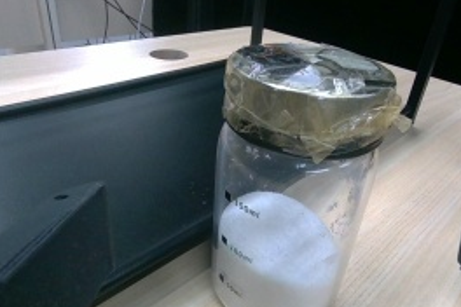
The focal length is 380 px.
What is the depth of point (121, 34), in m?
1.784
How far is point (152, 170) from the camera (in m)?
0.252
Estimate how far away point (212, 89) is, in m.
0.386
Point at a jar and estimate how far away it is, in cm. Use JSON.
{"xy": [313, 102], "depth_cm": 11.0}
